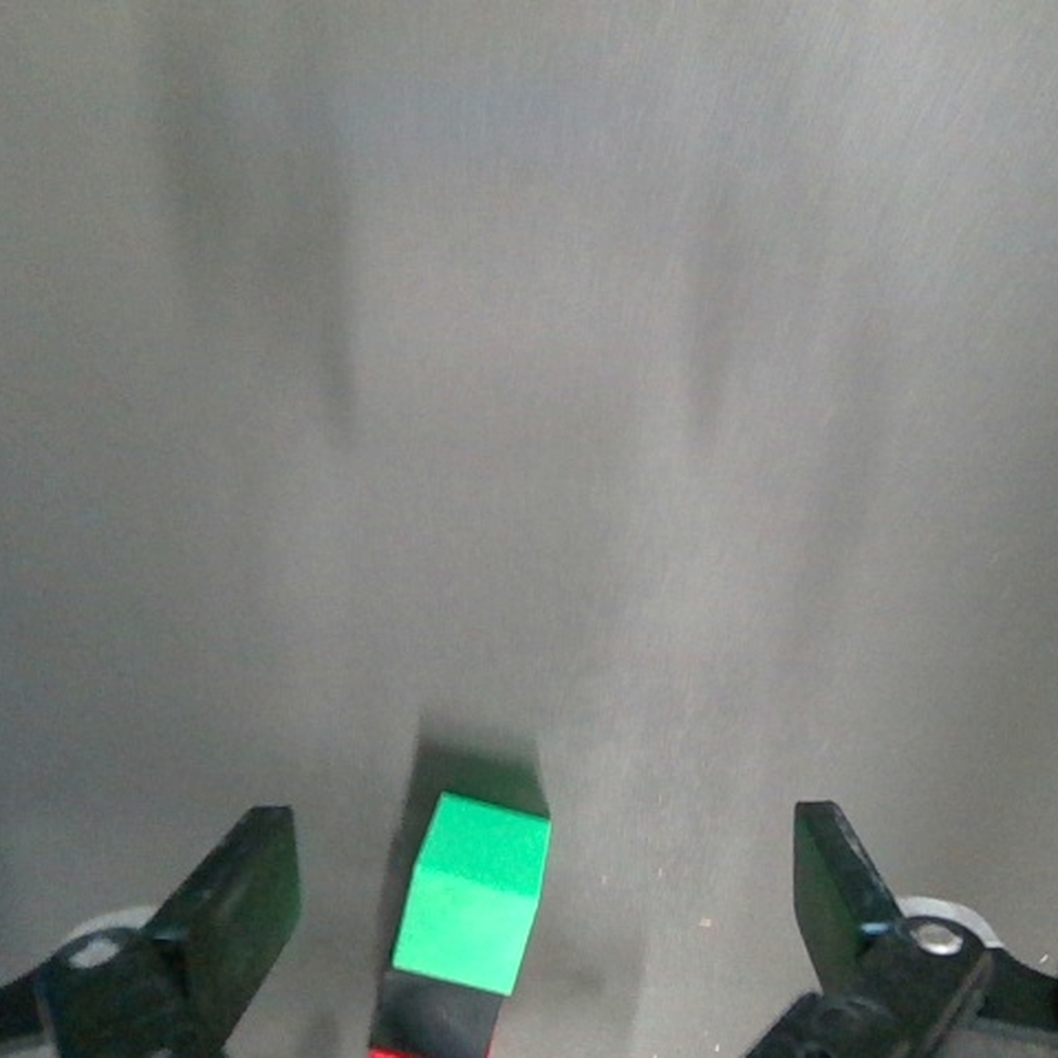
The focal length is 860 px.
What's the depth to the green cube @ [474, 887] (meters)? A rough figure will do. 0.23 meters.
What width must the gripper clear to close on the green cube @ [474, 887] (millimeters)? 34 millimeters.
